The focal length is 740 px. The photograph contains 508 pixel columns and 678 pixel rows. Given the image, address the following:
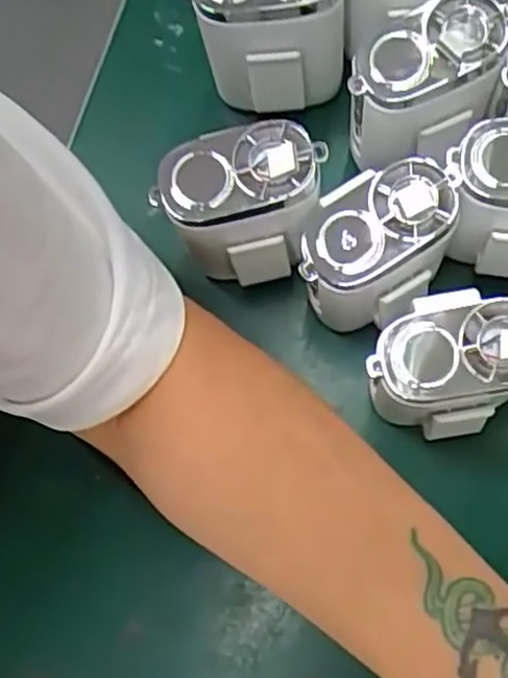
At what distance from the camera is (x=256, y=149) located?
1.039 ft

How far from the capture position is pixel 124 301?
274mm

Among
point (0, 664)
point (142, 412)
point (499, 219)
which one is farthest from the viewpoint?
point (0, 664)

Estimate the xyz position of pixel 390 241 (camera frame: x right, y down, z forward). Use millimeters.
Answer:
(56, -39, 298)

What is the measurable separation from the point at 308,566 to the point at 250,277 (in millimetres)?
160

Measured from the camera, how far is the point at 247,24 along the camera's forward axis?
33.6 cm

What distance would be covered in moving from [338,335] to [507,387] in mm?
111

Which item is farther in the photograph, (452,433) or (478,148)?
(452,433)

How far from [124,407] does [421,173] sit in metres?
0.15

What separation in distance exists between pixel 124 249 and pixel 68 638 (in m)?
0.20

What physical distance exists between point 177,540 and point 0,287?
0.17 metres

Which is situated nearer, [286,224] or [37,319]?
[37,319]

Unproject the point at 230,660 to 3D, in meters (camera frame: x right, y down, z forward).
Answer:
(-0.011, 0.154, 0.346)

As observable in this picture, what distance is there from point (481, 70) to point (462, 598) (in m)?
0.22

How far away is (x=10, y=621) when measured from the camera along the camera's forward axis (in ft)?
1.19

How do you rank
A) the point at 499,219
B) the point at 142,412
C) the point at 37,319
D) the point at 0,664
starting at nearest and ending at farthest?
the point at 37,319 → the point at 142,412 → the point at 499,219 → the point at 0,664

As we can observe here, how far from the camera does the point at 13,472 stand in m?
0.37

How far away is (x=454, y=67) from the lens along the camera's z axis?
312mm

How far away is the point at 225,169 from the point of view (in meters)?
0.31

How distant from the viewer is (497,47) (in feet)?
1.02

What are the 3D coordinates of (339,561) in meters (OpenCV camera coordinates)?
(0.027, 0.071, 0.231)

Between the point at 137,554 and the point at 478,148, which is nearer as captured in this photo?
the point at 478,148

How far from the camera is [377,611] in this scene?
22.1 cm
